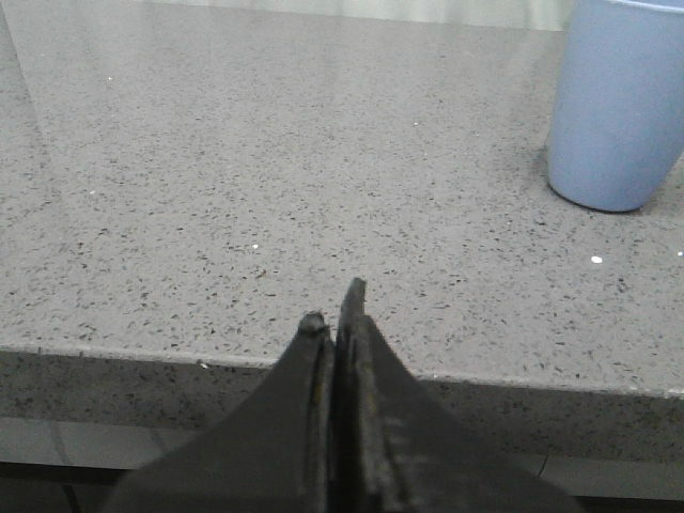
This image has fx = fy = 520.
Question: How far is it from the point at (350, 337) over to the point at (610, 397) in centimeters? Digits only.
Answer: 12.5

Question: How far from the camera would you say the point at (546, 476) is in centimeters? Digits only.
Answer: 19.9

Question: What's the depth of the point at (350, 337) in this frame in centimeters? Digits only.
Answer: 10.1

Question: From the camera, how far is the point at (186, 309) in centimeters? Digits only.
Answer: 20.3

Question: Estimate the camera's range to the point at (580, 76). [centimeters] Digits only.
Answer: 26.2

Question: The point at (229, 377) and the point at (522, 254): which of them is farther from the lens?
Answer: point at (522, 254)

